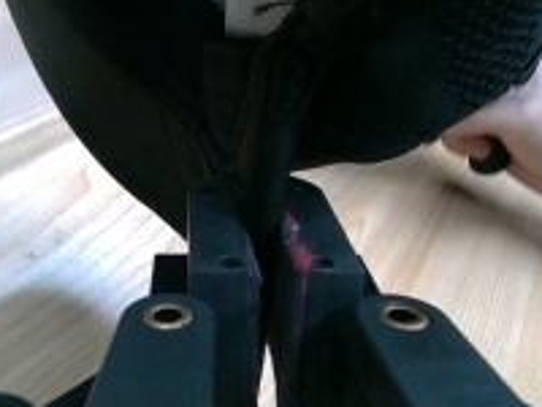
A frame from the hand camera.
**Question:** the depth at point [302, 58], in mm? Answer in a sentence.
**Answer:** The z-distance from the camera to point [302, 58] is 82 millimeters.

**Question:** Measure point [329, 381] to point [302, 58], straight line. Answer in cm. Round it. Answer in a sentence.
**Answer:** The segment joining point [329, 381] and point [302, 58] has a length of 5 centimeters.

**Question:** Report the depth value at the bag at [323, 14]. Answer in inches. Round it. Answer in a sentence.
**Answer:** The range from the camera to the bag at [323, 14] is 3 inches.

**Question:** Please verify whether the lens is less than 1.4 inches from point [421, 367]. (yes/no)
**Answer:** no

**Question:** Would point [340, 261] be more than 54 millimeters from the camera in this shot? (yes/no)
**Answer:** yes

